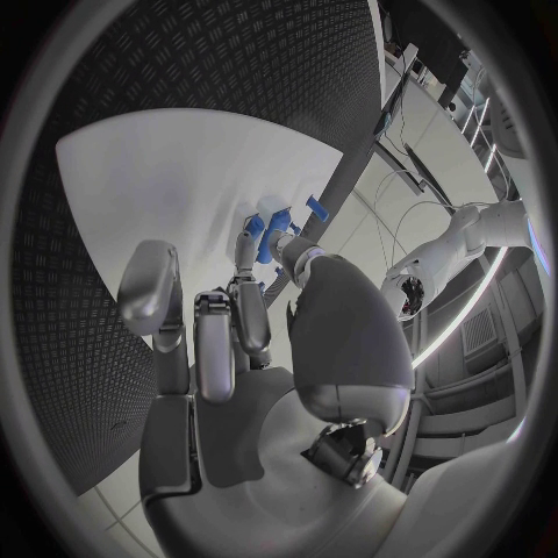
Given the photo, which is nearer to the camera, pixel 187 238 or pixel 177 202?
pixel 177 202

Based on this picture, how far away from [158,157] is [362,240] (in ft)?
6.14

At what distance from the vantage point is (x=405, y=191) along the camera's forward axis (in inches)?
42.35

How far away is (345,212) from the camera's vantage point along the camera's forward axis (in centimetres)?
158.0

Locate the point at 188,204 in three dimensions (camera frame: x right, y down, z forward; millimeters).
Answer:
(-55, -38, 87)

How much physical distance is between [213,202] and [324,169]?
0.750 ft

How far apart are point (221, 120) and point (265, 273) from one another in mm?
309

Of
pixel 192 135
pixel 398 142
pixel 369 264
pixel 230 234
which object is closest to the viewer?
pixel 192 135

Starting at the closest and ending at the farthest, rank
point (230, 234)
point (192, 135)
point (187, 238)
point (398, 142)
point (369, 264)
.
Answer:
1. point (192, 135)
2. point (187, 238)
3. point (230, 234)
4. point (398, 142)
5. point (369, 264)

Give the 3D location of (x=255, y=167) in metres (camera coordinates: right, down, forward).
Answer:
(-0.017, -0.074, 0.118)

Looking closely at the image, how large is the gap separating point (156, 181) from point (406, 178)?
3.424 ft

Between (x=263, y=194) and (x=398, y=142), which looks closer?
(x=263, y=194)

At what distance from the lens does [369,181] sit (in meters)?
1.31

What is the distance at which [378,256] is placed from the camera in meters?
1.52

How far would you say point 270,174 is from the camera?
0.459 feet

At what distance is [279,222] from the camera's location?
0.16 meters

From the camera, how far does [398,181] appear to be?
1099 millimetres

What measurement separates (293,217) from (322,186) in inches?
4.01

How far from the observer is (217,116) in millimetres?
66

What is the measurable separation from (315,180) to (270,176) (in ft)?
0.47

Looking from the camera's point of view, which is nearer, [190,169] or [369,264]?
[190,169]

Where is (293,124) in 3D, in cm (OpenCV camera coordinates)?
(1.7, -11.5, 11.8)

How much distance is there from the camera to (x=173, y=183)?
7.0 centimetres
